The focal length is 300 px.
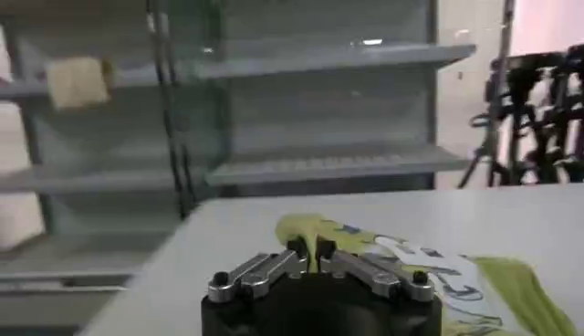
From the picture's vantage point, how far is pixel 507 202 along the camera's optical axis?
50.5 cm

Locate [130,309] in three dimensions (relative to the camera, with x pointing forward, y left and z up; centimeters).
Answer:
(31.2, 17.0, -14.3)

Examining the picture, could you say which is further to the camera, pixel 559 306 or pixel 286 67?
pixel 286 67

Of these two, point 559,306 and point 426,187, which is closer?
point 559,306

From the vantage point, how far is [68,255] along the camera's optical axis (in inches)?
46.50

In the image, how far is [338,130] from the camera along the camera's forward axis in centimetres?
137.3

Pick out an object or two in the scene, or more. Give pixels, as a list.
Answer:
- yellow-green T-shirt (403, 261)

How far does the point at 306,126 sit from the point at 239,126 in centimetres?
30.7

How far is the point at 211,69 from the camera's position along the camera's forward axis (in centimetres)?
99.5

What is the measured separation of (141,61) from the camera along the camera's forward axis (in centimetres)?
135.0

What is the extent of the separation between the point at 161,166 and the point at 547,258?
1199 mm

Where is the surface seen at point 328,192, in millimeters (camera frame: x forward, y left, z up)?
(1399, -167, -95)

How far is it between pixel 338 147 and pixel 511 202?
2.836 feet

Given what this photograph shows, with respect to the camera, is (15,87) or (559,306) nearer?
(559,306)

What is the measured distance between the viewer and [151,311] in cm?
30.5

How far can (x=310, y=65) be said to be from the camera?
97.1cm

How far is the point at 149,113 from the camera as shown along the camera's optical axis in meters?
1.39

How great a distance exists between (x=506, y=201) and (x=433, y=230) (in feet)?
0.61
